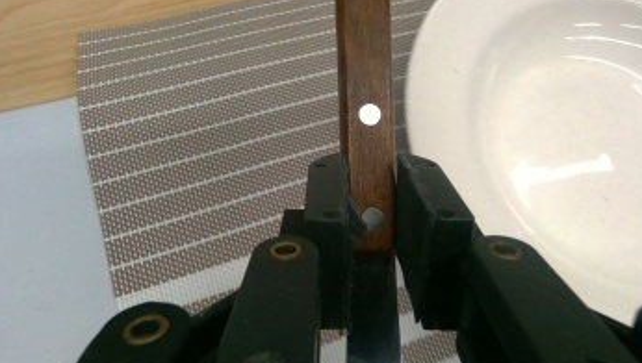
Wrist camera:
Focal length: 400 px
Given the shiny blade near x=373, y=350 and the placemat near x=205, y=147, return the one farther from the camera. the placemat
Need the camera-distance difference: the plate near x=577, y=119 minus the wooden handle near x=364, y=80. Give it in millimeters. around 110 millimeters
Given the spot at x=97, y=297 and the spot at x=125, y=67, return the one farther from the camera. the spot at x=125, y=67
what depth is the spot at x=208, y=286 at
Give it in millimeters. around 172 millimeters
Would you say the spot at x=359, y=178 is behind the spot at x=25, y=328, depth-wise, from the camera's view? no
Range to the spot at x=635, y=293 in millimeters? around 166 millimeters
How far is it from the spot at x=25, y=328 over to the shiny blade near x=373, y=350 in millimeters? around 149 millimeters
